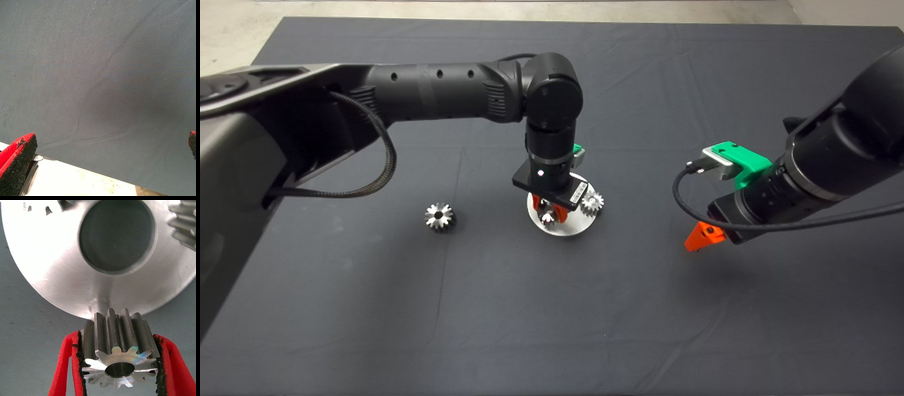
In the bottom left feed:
### Find the real distance, not the image one, between the smaller gear at (118, 356) and pixel (130, 349).
0.3 in

### Is it the case that pixel (31, 349) is closer to the camera than the smaller gear at (118, 356)?
A. Yes
B. No
B

### How far is pixel (31, 349) to pixel (99, 373)?
A. 4.4 in
B. 12.7 in
C. 7.5 in
A

### Is pixel (130, 349) located more distant from the camera compared to pixel (75, 326)?
A. No
B. Yes
A

### What is the depth value of pixel (26, 280)?
A. 1.8 in
B. 4.9 in
C. 1.1 in
D. 3.0 in
B

